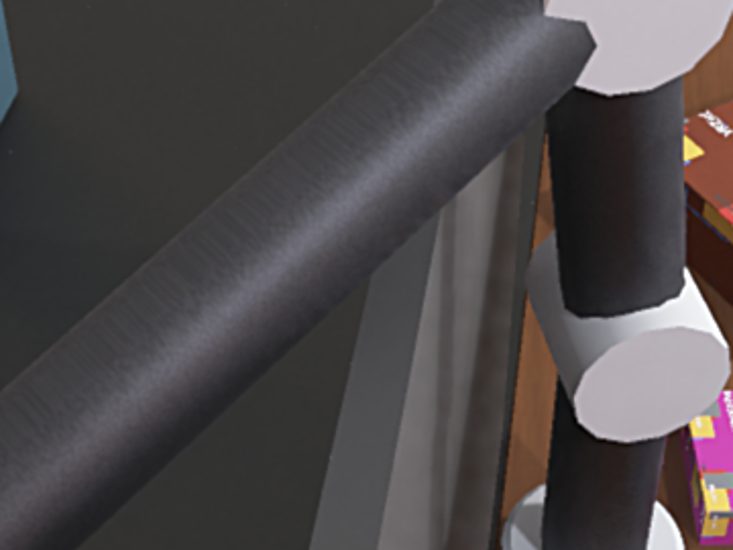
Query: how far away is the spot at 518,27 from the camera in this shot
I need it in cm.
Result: 52 cm.
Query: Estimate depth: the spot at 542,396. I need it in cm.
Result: 91 cm.
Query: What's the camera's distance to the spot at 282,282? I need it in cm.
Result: 50 cm.
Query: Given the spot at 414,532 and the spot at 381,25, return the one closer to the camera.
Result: The spot at 414,532.
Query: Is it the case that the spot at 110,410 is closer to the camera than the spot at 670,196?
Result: Yes.
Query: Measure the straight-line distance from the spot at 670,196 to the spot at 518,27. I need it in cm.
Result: 13 cm.
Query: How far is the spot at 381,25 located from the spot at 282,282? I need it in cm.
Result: 203 cm.
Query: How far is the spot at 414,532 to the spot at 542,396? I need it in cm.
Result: 31 cm.
